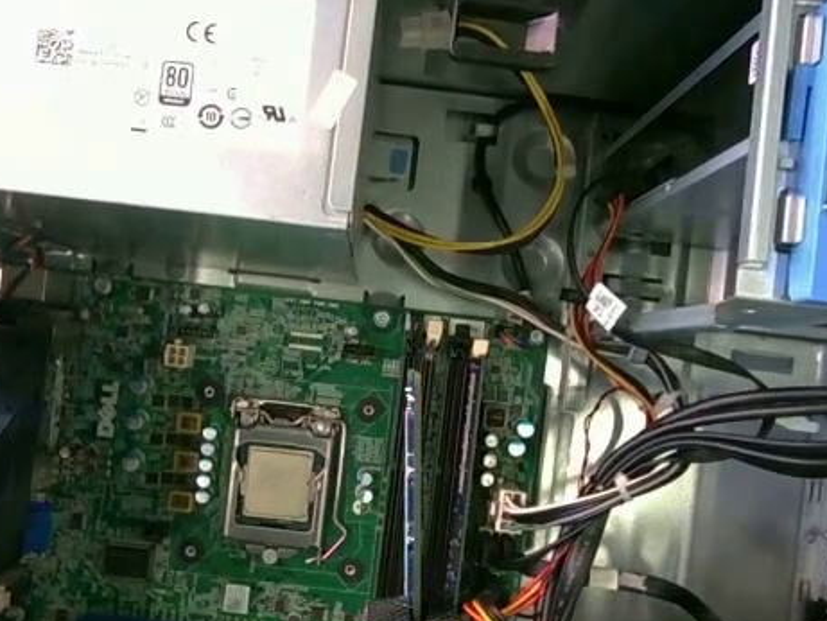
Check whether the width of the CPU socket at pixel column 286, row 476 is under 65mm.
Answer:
yes
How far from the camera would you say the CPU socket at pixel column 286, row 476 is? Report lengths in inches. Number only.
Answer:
12.8
